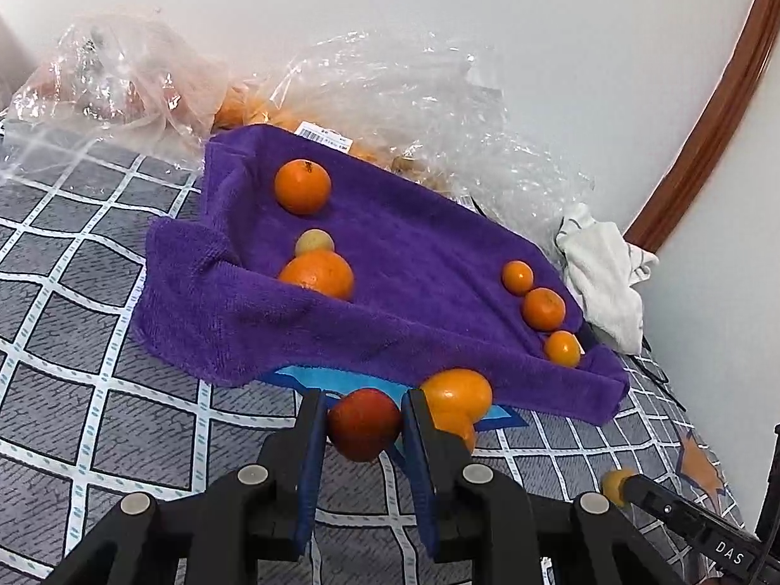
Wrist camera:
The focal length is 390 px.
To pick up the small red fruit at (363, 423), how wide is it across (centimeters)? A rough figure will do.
2cm or so.
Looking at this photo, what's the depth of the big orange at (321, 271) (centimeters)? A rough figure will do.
The depth is 18cm.
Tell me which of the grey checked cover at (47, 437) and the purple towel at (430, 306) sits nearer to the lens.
That's the grey checked cover.
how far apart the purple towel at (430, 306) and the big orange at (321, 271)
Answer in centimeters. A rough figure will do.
Estimated: 11cm.
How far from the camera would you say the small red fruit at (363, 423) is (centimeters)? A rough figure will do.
Close to 11cm.
